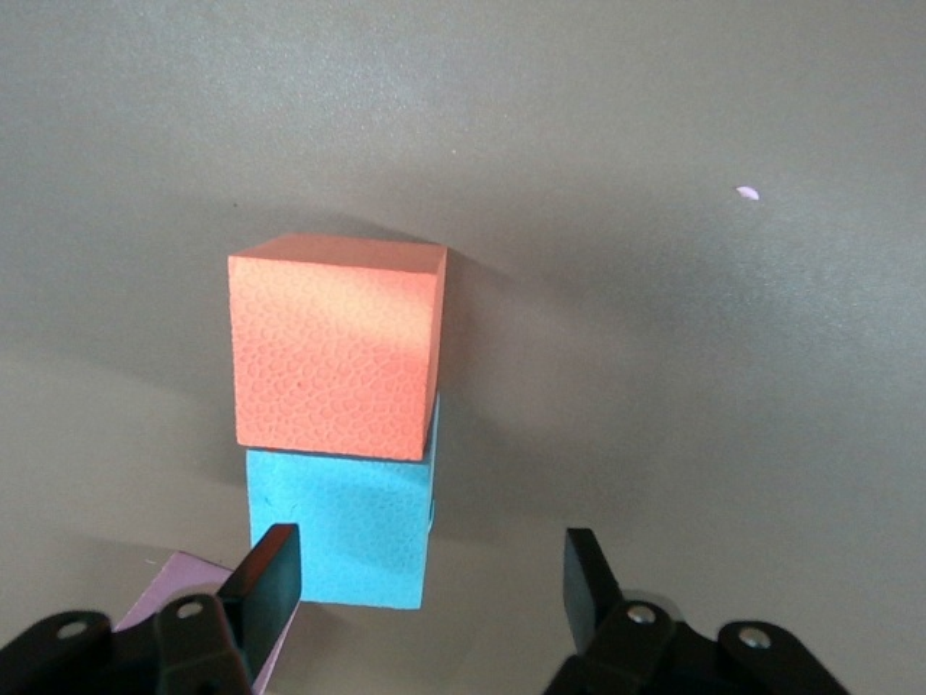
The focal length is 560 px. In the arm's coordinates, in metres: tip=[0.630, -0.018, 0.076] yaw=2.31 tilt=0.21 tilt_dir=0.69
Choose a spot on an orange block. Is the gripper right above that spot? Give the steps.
Orange block: at (340, 348)
Going straight down, the gripper lands at: (444, 442)
Error right in the image ≈ -0.026 m
Error up in the image ≈ 0.062 m
Image right, in the arm's axes = (cos(yaw), sin(yaw)) = (cos(2.31), sin(2.31)) = (-0.674, 0.739)
Image up, in the arm's axes = (-sin(yaw), cos(yaw)) = (-0.739, -0.674)
Move = error right · image right + error up · image up = -0.026 · (-0.674, 0.739) + 0.062 · (-0.739, -0.674) = (-0.028, -0.061) m
Goal = tip + move = (0.630, -0.018) + (-0.028, -0.061) = (0.602, -0.079) m
Length of the move = √((-0.028)² + (-0.061)²) = 0.067 m
Lined up (within 0.02 m)? 0.067 ≥ 0.02, so no
